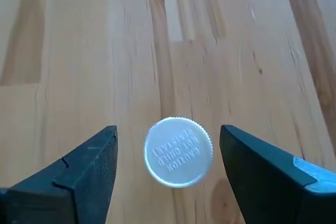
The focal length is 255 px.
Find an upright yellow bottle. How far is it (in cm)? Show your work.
Position in the image: (179, 152)
Edge pixels: (178, 117), (178, 187)
Span in pixels = 187 - 117 = 70 px
Physical span ≈ 2.6 cm
Distance from the camera = focal length * physical span / span in pixels = 255 * 2.6 / 70 = 9.5 cm
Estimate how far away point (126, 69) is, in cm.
17.6
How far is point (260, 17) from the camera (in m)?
0.18
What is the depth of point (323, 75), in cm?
16.1
